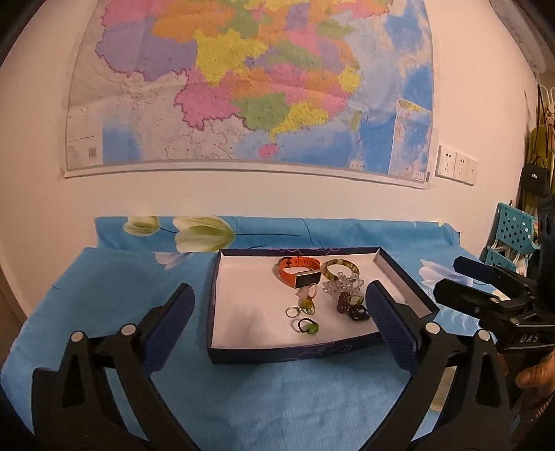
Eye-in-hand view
Could you tell me whether the orange watch would fit into a gap 120 mm wide?
1) Yes
2) No
Answer:
1
Estimate depth: the orange watch.
1) 294 mm
2) 149 mm
3) 210 mm
4) 414 mm
Answer:
1
camera to the blue flower-printed cloth distance pls
1) 143 mm
2) 243 mm
3) 50 mm
4) 84 mm
Answer:
1
